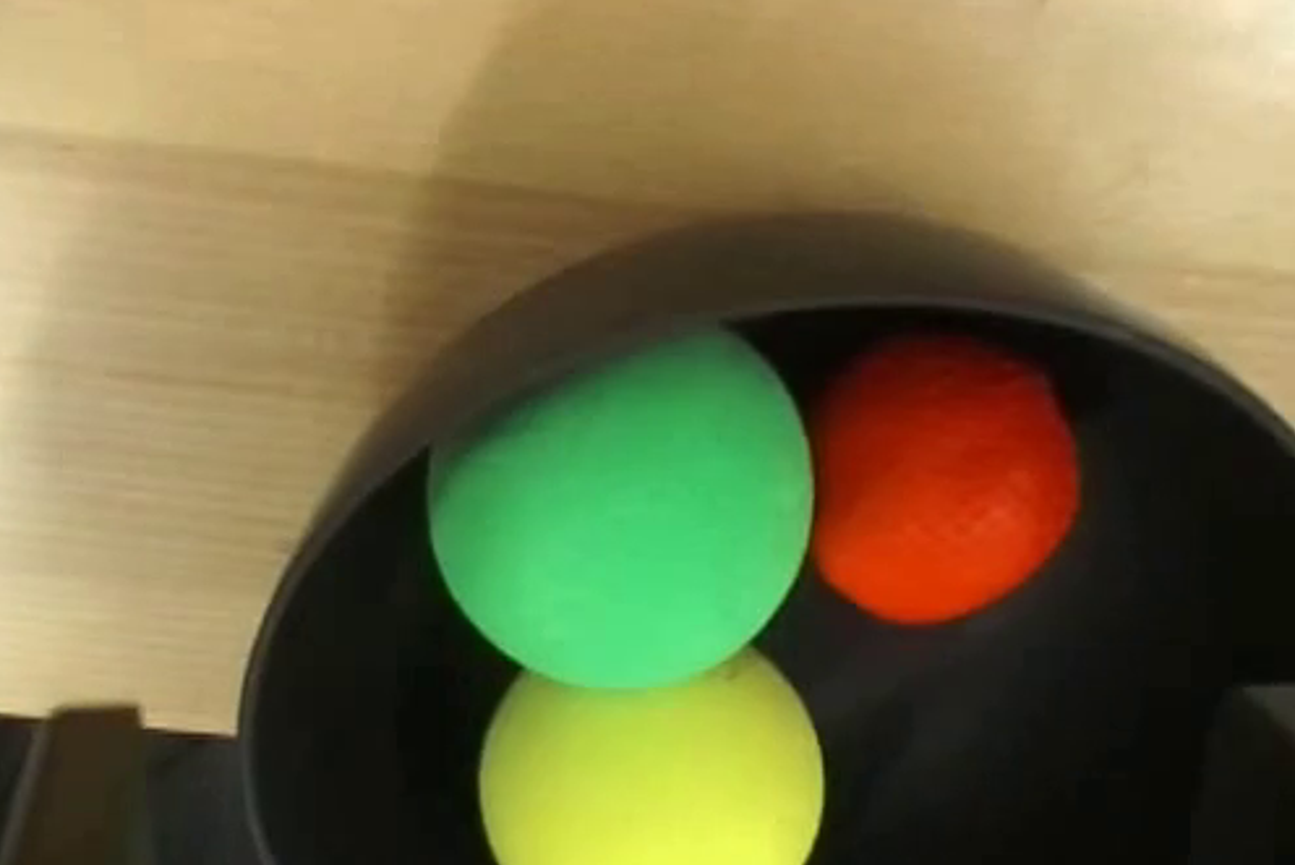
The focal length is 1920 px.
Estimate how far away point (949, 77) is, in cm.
28.7
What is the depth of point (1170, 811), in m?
0.32
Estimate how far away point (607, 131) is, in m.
0.29
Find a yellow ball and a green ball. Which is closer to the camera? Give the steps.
Yellow ball: pixel (651, 808), depth ~ 30.8 cm
Green ball: pixel (627, 508), depth ~ 26.4 cm
Comparison: 26.4 < 30.8
Closer to the camera: green ball
